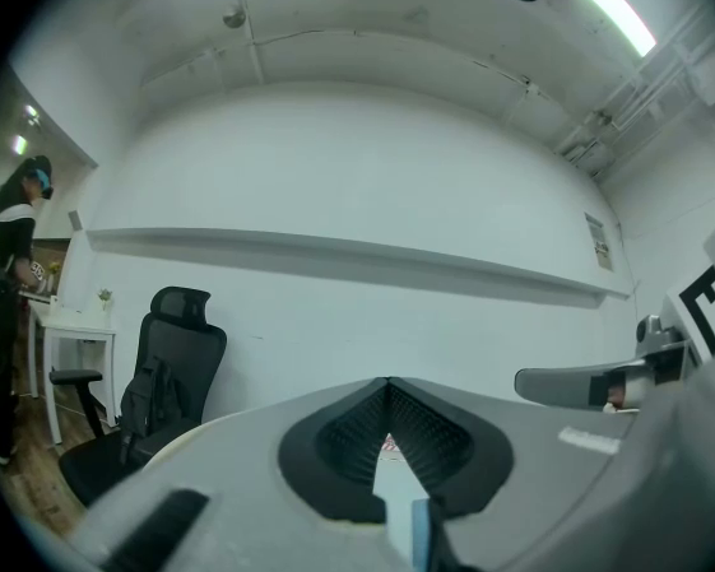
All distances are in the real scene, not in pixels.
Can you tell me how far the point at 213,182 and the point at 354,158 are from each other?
33.56 inches

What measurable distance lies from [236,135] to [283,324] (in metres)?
1.327

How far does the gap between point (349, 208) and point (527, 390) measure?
937 millimetres

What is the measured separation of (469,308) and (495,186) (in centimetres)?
81.8

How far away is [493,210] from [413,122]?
0.843m

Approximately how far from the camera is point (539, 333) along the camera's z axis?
91.1 centimetres

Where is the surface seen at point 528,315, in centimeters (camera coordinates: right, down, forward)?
(107.5, 19.0, 94.0)

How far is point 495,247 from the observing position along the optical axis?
2.852 feet

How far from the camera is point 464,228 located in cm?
88.9

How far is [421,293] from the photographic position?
38.25 inches

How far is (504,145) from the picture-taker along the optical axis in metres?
1.086

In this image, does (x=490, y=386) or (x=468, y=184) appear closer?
(x=490, y=386)

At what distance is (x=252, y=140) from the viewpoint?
1.024m

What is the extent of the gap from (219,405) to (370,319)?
3.093ft

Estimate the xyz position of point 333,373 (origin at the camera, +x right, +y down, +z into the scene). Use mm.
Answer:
(-122, 423, 883)

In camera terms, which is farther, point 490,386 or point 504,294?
point 504,294

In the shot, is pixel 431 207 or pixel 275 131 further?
pixel 275 131

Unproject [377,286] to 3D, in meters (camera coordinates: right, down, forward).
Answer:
(0.104, 0.000, 0.981)

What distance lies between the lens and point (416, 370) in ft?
2.894

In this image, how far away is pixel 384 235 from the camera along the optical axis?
34.34 inches

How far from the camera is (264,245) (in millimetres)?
1024
